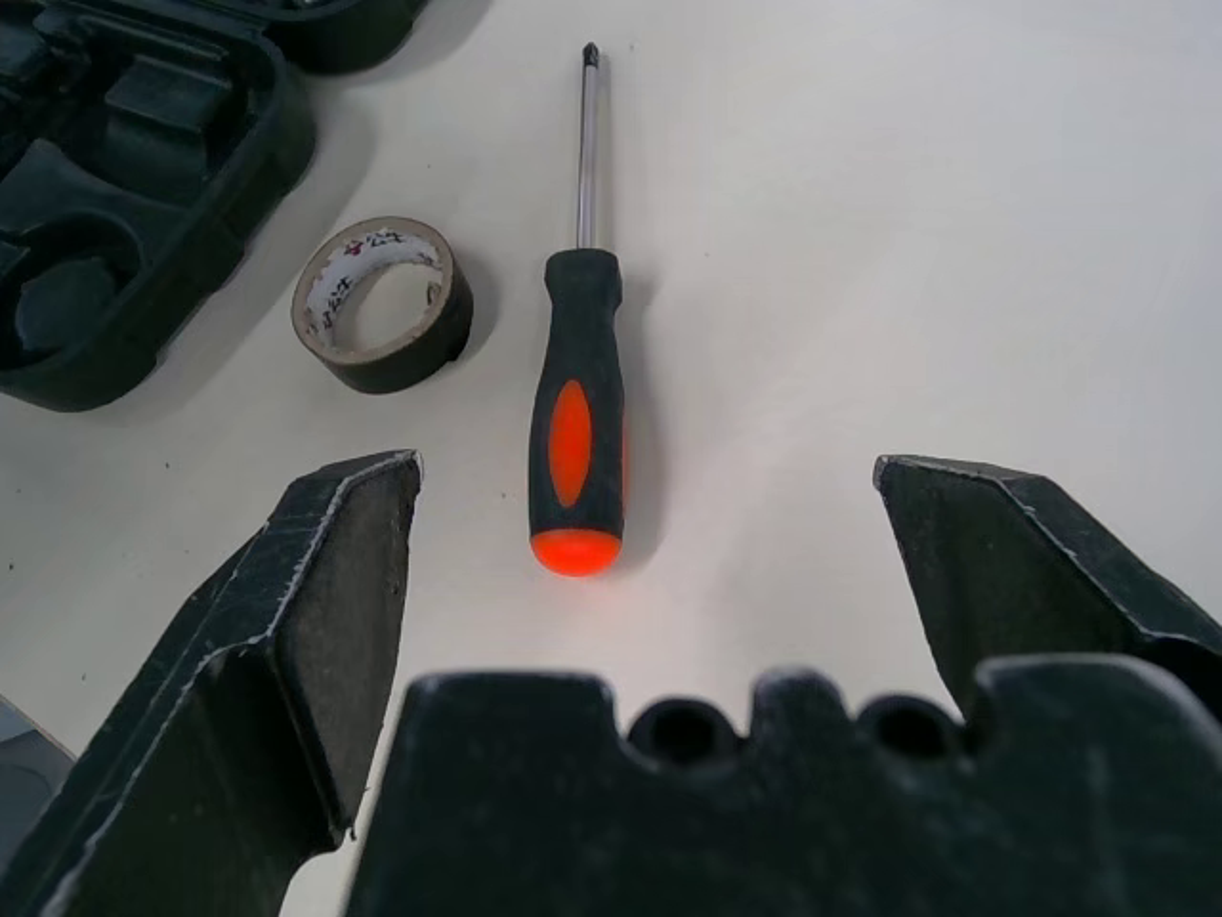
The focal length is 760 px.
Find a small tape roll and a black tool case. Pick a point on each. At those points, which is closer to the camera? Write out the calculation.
Small tape roll: at (371, 247), depth ≈ 22.9 cm
Black tool case: at (159, 125), depth ≈ 25.6 cm
Compare the depths: 22.9 < 25.6
Closer: small tape roll
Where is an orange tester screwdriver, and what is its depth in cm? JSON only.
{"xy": [579, 402], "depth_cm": 19.1}
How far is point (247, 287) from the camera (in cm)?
24.3
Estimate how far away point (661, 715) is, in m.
0.056
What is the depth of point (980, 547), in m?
0.080
